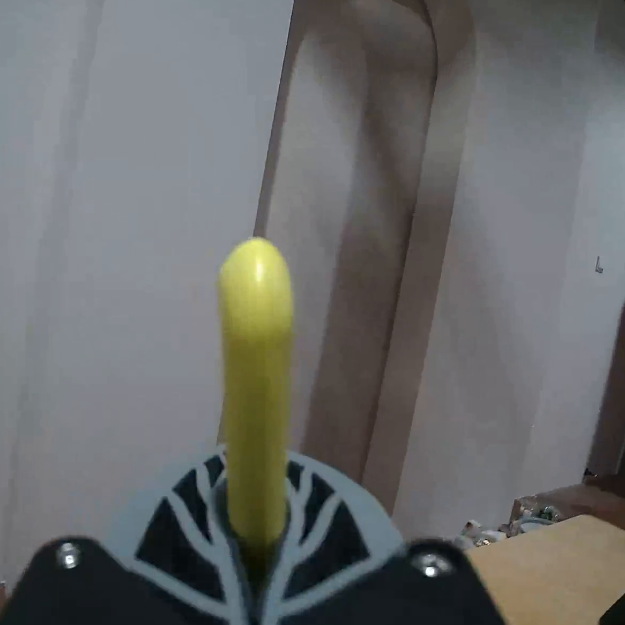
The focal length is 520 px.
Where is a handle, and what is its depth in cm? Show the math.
Location: (252, 283)
Edges: (223, 410), (289, 407)
Span in pixels = √((289 − 223)² + (410 − 407)²) = 66 px
Actual span ≈ 1.0 cm
Distance from the camera = focal length × actual span / span in pixels = 520 × 1.0 / 66 = 7.9 cm
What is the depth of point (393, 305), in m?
2.003
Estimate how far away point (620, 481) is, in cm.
345.1
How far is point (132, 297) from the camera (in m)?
1.267
